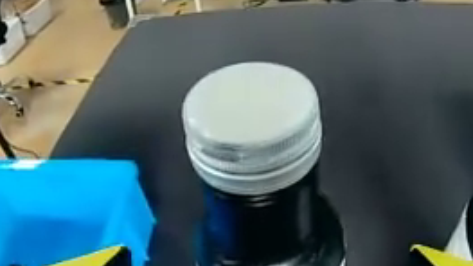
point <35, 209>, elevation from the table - 2.3cm.
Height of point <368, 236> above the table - 0.0cm.
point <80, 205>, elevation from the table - 3.2cm.
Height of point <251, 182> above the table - 18.1cm.
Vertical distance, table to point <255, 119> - 19.5cm.
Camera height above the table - 25.7cm.
